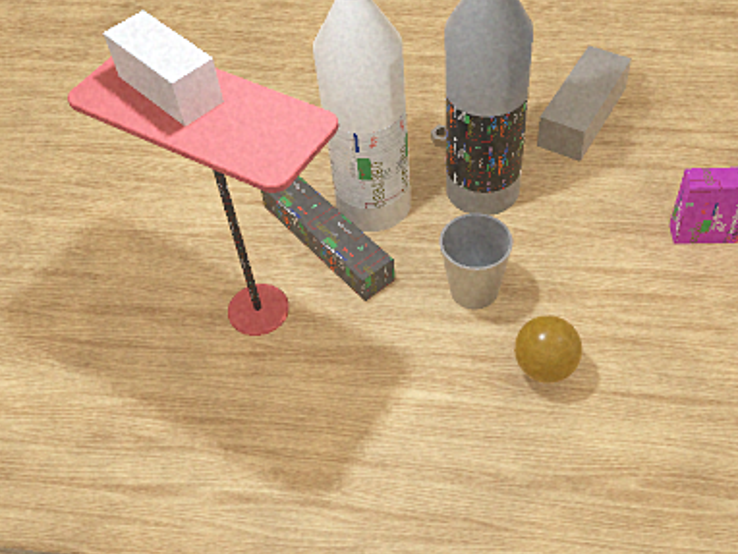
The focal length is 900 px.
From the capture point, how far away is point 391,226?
1.036 metres

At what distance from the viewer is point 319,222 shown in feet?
3.275

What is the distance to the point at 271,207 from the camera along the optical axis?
1051 mm

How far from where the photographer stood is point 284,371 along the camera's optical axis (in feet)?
3.053

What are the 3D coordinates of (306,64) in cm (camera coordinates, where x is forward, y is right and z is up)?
(122.5, -8.5, 29.0)

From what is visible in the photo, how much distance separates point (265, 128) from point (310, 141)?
0.133 feet

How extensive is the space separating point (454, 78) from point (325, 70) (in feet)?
0.435

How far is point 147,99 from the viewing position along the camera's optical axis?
75.7 cm

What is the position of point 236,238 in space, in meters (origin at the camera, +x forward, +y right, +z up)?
(0.874, -0.127, 0.038)

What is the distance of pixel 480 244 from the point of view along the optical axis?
956mm

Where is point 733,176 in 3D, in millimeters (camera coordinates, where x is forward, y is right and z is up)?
(925, 382, 105)

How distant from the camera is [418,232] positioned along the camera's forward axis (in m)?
1.030

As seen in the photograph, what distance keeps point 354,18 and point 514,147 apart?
0.241 meters

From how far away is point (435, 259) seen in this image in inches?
39.55

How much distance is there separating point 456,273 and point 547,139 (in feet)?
0.896

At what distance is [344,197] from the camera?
100.6cm
